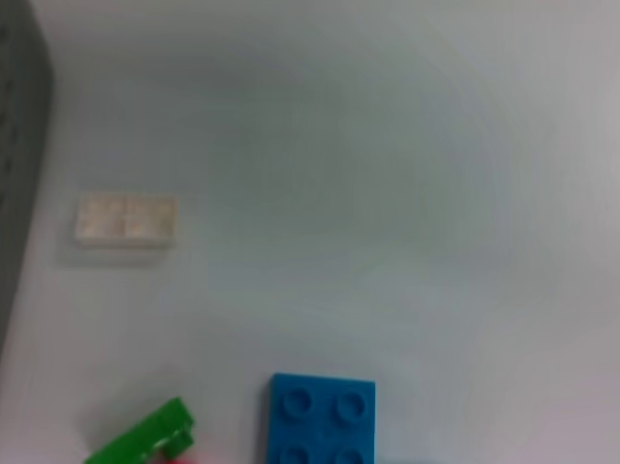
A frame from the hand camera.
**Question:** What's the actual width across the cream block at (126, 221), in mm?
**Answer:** 19 millimetres

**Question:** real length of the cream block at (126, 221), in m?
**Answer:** 0.03 metres

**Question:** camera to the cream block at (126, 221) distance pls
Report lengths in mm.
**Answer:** 213 millimetres

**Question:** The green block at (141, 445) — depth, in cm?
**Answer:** 19 centimetres

